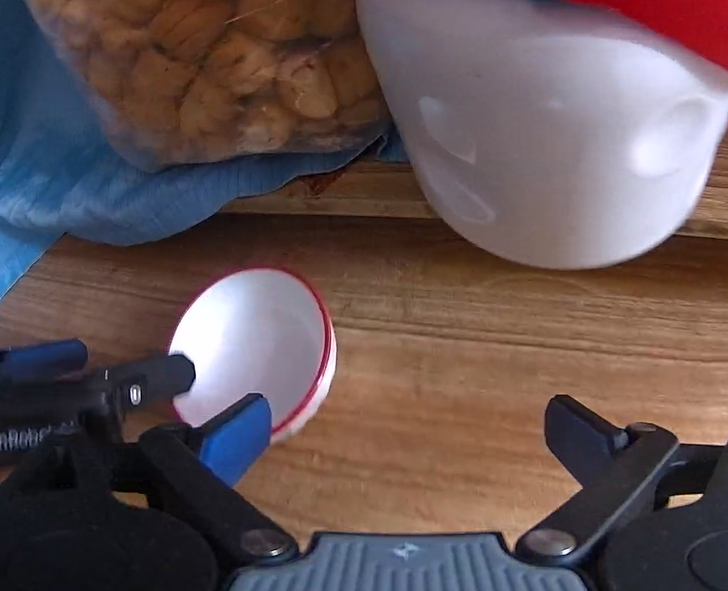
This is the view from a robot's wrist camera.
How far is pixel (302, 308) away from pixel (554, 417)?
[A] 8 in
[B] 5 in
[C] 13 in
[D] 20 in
[B] 5 in
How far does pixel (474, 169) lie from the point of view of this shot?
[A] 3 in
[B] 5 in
[B] 5 in
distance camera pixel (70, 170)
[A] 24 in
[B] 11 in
[B] 11 in
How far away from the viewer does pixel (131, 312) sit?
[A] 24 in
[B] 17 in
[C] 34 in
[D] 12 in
[D] 12 in
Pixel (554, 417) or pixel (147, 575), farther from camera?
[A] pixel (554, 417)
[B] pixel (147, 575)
[A] pixel (554, 417)
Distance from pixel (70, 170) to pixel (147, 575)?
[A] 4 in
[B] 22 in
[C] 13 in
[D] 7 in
[C] 13 in
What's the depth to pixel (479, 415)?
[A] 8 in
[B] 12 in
[A] 8 in
